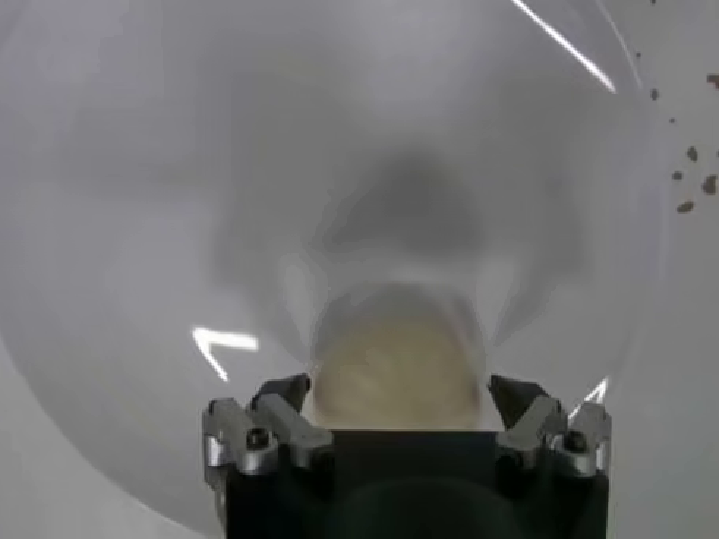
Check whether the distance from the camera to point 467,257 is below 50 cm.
yes
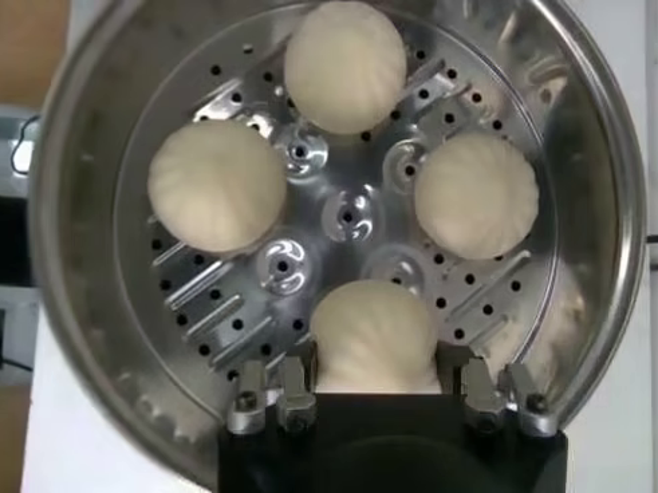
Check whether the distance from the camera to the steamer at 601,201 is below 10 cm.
no
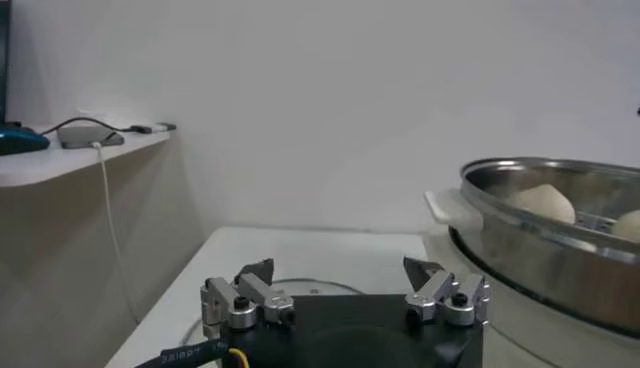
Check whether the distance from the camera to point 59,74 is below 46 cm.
no
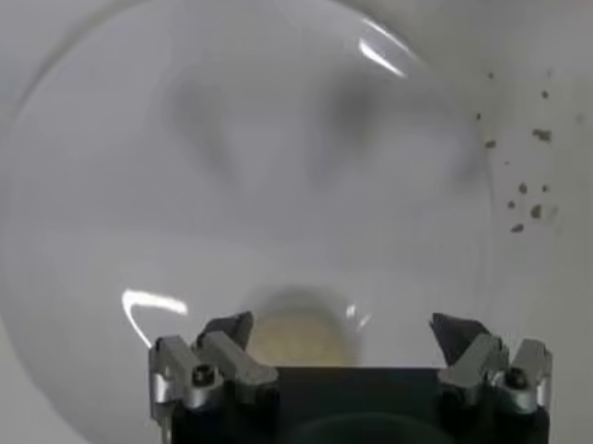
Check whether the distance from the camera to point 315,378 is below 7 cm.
no
